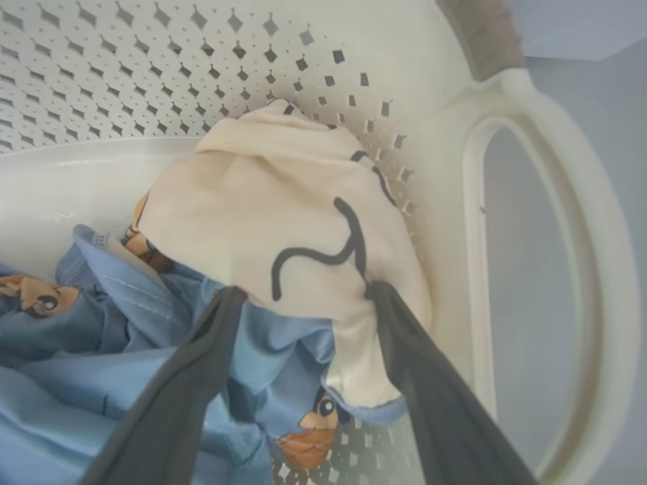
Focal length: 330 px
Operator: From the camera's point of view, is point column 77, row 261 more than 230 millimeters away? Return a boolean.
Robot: False
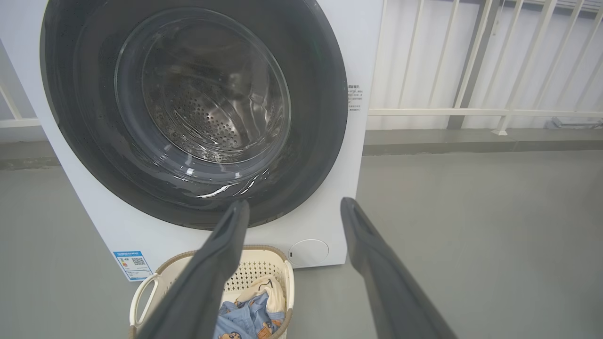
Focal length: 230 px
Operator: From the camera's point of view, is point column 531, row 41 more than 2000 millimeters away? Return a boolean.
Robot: False
